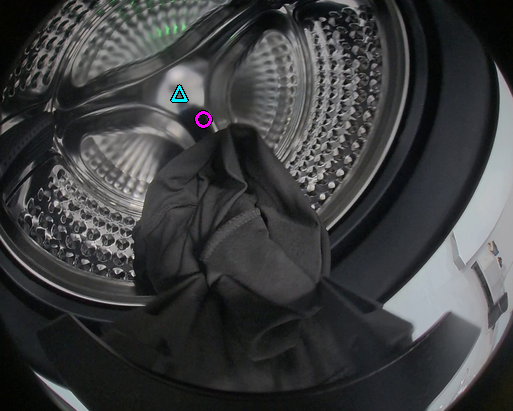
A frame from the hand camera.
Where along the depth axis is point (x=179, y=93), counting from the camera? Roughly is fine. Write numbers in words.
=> Six inches
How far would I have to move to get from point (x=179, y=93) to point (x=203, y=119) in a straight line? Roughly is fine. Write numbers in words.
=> Two inches
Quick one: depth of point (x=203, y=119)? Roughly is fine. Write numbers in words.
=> Seven inches
